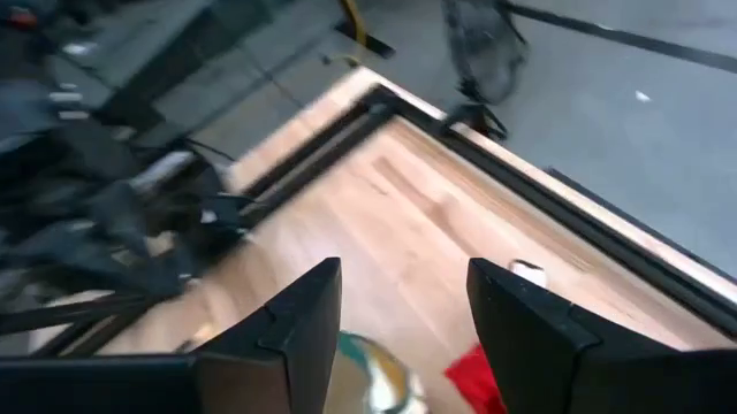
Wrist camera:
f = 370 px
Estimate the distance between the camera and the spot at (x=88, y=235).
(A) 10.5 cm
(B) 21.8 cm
B
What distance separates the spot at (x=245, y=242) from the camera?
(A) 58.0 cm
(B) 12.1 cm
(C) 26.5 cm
A
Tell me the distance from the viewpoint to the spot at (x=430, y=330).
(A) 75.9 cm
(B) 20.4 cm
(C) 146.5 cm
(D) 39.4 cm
D
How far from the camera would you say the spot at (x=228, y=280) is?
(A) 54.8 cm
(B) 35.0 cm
A
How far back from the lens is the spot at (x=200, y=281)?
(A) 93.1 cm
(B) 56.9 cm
B
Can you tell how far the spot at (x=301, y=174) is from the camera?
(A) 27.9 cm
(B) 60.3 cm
B
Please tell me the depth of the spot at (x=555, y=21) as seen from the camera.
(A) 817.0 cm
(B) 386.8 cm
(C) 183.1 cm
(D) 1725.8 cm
C
